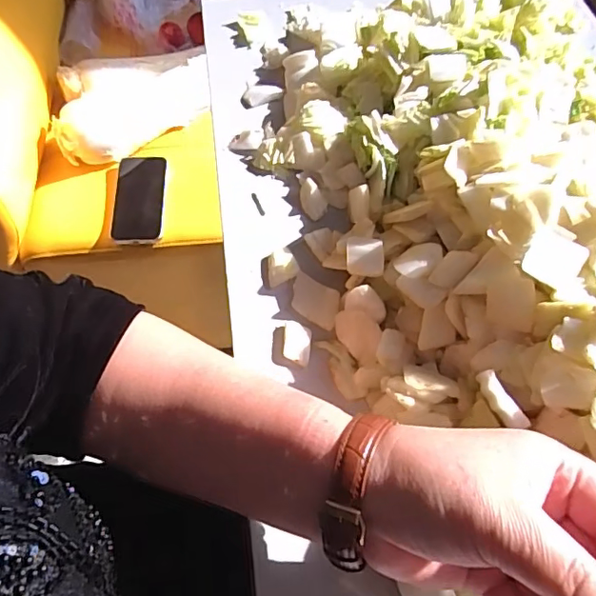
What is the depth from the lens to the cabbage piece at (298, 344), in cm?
34.3
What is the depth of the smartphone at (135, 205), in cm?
83.4
